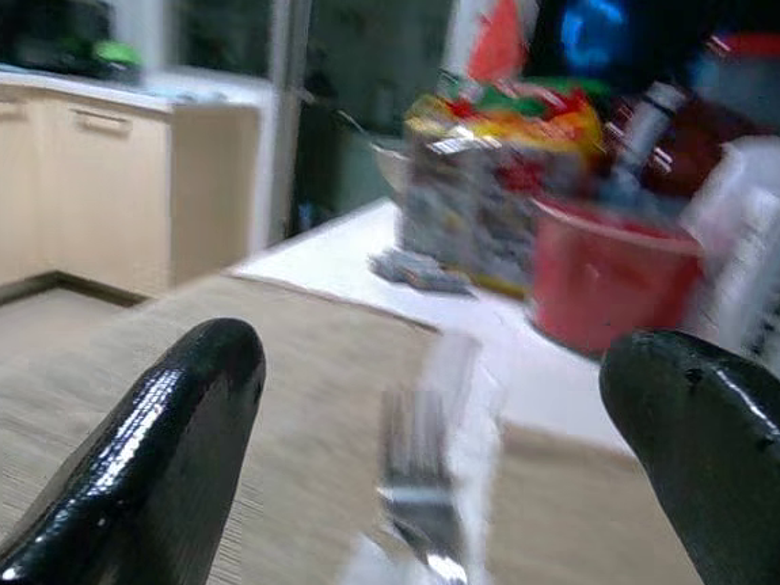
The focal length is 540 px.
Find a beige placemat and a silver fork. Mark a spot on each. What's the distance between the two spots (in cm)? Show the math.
Beige placemat: at (304, 502), depth ≈ 18.9 cm
Silver fork: at (415, 489), depth ≈ 20.3 cm
Gap in the image plane ≈ 3.9 cm
Depth gap = 20.3 - 18.9 = 1.4 cm
Straight-line distance = √(gap in the image plane² + depth gap²) = √(3.9² + 1.4²) = 4.1 cm
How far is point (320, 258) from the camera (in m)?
0.45
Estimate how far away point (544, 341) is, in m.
0.36
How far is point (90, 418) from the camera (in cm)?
21.2
